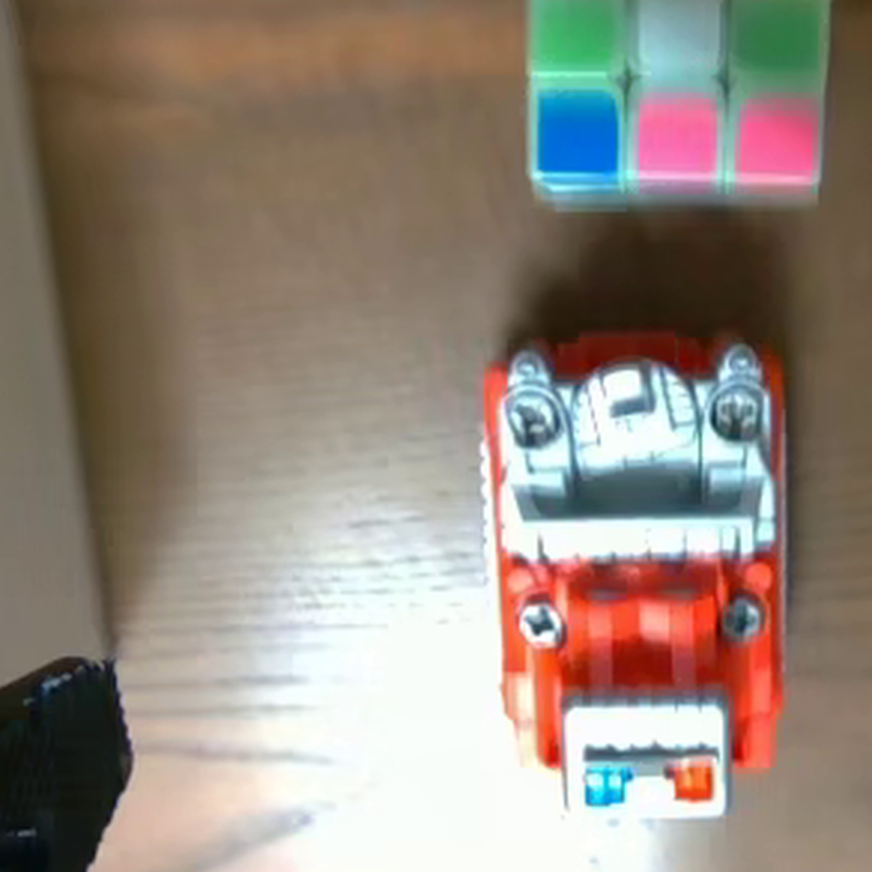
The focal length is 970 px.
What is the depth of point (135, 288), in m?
0.247
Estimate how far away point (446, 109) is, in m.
0.235
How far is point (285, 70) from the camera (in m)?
0.236
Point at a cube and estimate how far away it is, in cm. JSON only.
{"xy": [676, 4], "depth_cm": 17.5}
